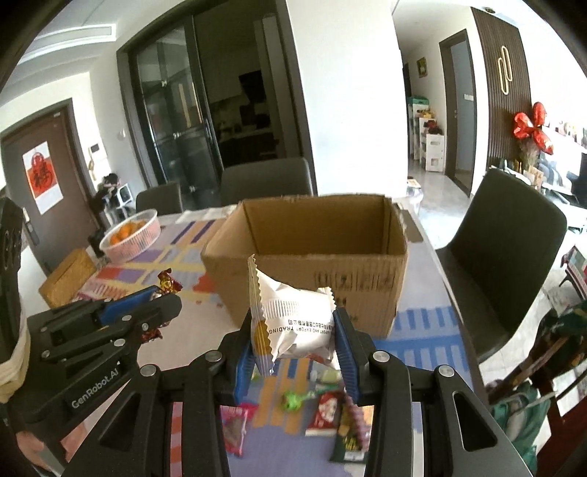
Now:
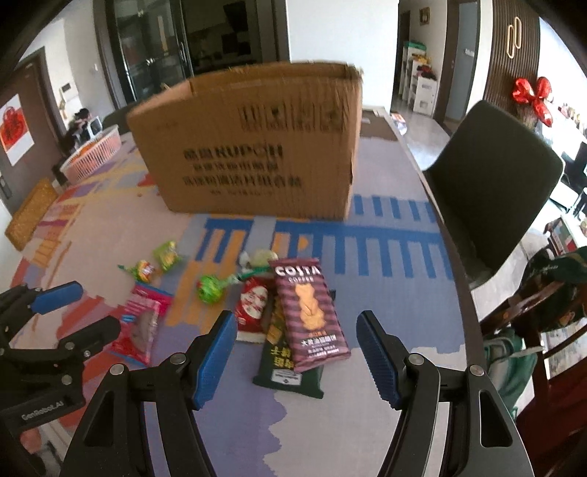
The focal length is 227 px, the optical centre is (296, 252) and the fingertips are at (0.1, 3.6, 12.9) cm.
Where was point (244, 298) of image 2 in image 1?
[321, 408]
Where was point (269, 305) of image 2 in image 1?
[338, 410]
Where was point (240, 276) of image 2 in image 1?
[316, 392]
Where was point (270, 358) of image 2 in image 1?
[342, 445]
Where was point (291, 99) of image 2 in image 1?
[357, 271]
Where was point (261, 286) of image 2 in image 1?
[333, 399]
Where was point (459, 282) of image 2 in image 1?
[474, 373]
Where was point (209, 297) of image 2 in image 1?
[292, 408]
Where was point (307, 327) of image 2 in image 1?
[368, 424]
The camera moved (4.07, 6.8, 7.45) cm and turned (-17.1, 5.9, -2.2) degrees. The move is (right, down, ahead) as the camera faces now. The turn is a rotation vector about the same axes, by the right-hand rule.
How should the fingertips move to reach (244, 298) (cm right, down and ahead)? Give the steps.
Match in image 1: (321, 408)
Lens distortion: too large to triangulate
Depth ≈ 17.6 cm
Right of the camera ≈ -4.2 cm
Down from the camera ≈ 3.7 cm
Offset = (right, down, depth) - fingertips = (-4.2, 3.7, 17.6) - (0.1, 3.6, 12.9) = (-4.3, 0.1, 4.7) cm
Between the fingers? no
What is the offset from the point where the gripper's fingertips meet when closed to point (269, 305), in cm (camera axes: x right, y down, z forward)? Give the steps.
Match in image 1: (338, 410)
Lens distortion: too large to triangulate
Depth ≈ 18.5 cm
Right of the camera = (x - centre x) · depth / focal length = (269 - 296) · 18.5 / 227 = -2.2 cm
Down from the camera = (y - centre y) · depth / focal length = (305 - 252) · 18.5 / 227 = 4.3 cm
Offset = (right, down, depth) - fingertips = (-2.2, 4.3, 18.5) - (0.1, 3.6, 12.9) = (-2.3, 0.7, 5.6) cm
Between the fingers? no
